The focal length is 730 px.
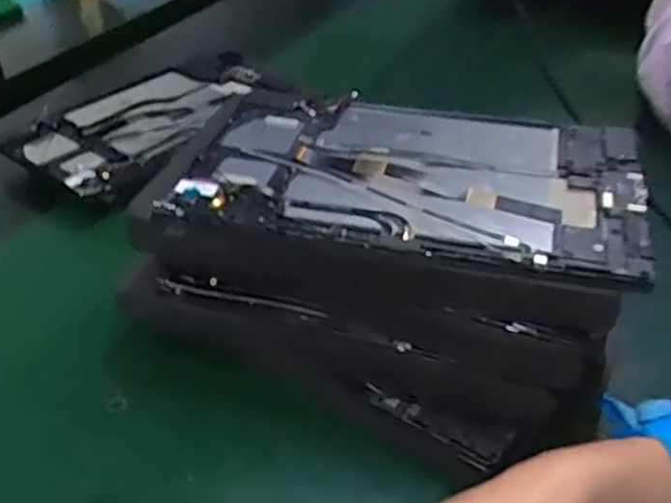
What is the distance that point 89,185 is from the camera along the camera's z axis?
561 millimetres

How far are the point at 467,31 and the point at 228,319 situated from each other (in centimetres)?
76.7

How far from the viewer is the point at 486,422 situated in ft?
1.223

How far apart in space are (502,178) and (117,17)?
4.068ft

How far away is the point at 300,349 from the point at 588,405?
0.147 metres

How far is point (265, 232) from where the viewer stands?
1.181 ft

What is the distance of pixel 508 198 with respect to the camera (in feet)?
1.236

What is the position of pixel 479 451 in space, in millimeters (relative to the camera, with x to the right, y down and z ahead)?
(70, 97, 354)

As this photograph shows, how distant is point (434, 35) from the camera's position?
3.596ft

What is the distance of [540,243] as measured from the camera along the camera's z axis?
0.340m

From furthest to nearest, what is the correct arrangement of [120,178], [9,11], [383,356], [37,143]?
[9,11] > [37,143] > [120,178] > [383,356]

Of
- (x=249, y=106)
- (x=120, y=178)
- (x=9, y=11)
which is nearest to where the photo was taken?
(x=249, y=106)

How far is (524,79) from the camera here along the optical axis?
1094 mm

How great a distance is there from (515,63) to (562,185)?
2.422ft

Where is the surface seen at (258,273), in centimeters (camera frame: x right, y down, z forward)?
(-3.9, 1.1, 37.8)

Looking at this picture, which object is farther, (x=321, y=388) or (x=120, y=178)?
(x=120, y=178)

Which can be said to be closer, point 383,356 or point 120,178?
point 383,356

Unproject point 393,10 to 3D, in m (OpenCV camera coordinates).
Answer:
(0.088, -0.369, 1.123)

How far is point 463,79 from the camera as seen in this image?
3.824 ft

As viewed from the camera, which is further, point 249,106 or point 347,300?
point 249,106

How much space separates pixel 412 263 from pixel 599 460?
11.6cm

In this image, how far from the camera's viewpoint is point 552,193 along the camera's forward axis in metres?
0.381

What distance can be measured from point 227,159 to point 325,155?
0.180 ft
